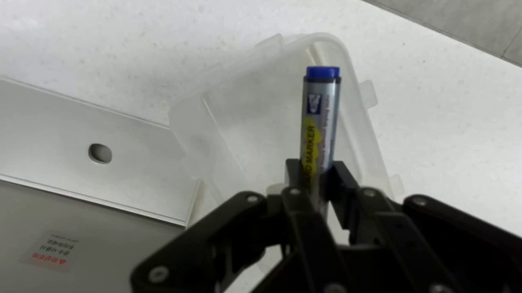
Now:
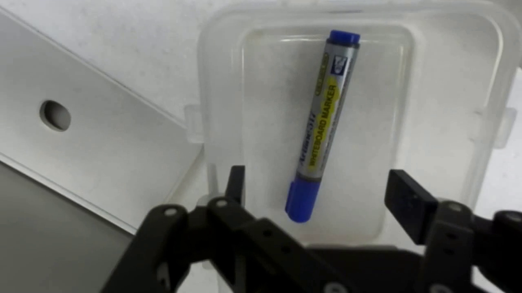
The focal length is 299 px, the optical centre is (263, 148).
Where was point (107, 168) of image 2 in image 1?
[146, 181]
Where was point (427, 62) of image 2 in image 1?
[355, 42]
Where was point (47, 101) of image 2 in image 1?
[92, 144]
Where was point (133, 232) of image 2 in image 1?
[177, 223]
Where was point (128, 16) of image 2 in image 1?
[130, 67]
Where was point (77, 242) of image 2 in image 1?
[141, 238]
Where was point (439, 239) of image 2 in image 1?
on the gripper
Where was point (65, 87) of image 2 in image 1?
[101, 131]
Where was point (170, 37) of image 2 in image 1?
[165, 74]
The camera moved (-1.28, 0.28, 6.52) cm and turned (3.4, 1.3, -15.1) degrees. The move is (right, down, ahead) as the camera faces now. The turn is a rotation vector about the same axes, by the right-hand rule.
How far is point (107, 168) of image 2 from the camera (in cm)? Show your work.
Same point in image 1: (146, 181)
Lens distortion: small
With the camera's turn undone = (146, 181) rotated by (-3.4, -1.3, 15.1) degrees = (131, 166)
Parallax in x = 131 − 107 = 24 px
Pixels from centre = 131 − 263 = -132 px
Depth = (focal length × move right − pixels from centre × move ahead) / parallax = (299 × (-1.28) − (-132) × 6.52) / 24 = (-382.72 − (-860.64)) / 24 = 477.92 / 24 = 19.9 cm
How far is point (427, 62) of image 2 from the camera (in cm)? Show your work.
Same point in image 1: (355, 42)
Lens distortion: small
With the camera's turn undone = (355, 42) rotated by (-3.4, -1.3, 15.1) degrees = (368, 88)
Parallax in x = 368 − 427 = -59 px
Pixels from centre = 368 − 263 = 105 px
Depth = (focal length × move right − pixels from centre × move ahead) / parallax = (299 × (-1.28) − 105 × 6.52) / (-59) = (-382.72 − 684.6) / (-59) = -1067.32 / (-59) = 18.1 cm
